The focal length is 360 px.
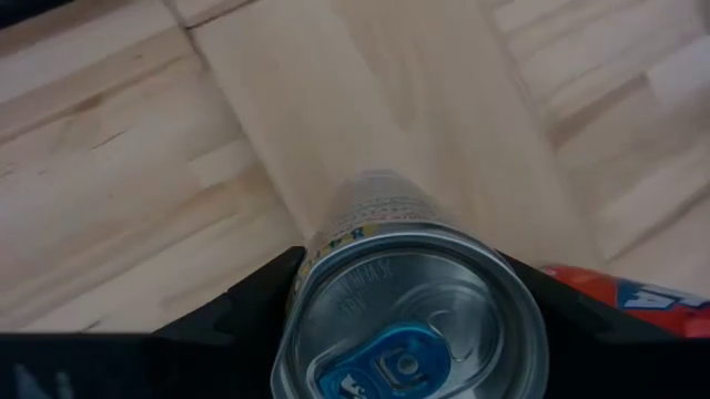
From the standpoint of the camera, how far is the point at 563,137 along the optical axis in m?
0.323

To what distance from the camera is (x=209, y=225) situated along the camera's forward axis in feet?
0.872

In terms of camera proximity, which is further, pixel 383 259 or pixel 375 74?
pixel 375 74

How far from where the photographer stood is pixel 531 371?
0.073m

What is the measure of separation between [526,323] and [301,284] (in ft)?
0.155

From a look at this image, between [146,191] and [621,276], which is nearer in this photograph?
[146,191]

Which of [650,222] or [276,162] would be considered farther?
[650,222]

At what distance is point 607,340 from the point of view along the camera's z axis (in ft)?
0.183

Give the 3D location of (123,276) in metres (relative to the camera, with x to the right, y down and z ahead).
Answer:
(-0.168, 0.053, 0.255)

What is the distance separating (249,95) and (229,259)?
0.122 metres

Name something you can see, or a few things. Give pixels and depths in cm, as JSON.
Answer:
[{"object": "slim silver-and-blue can", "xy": [411, 334], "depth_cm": 6.5}]

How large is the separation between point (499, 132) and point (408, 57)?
0.285 ft

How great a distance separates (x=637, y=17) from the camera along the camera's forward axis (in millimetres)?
337

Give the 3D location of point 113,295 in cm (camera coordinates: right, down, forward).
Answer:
(-17.4, 6.6, 25.4)

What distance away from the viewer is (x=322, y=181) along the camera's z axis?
0.239 m

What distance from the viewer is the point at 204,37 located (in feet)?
0.726

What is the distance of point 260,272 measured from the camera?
0.280 ft

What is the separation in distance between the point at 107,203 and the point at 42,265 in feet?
0.192
